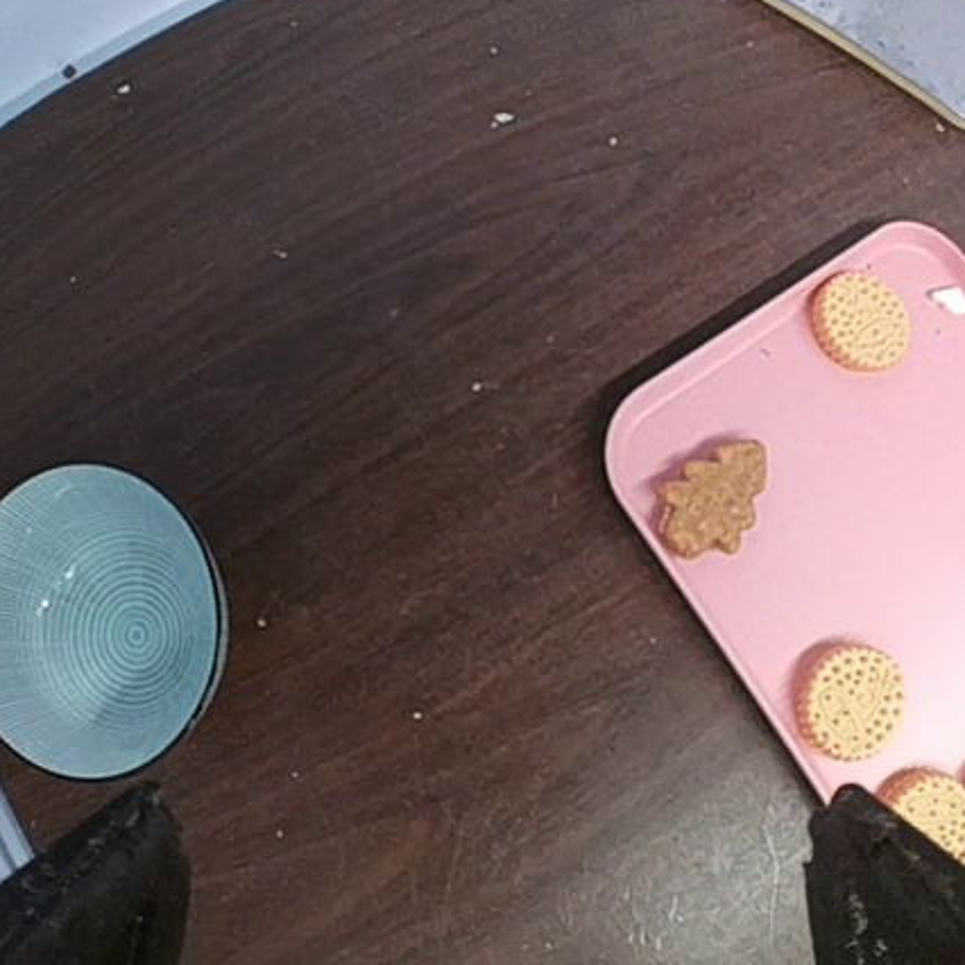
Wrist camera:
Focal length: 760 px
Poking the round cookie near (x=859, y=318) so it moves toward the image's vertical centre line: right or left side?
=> right
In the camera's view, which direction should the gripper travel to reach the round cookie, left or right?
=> right
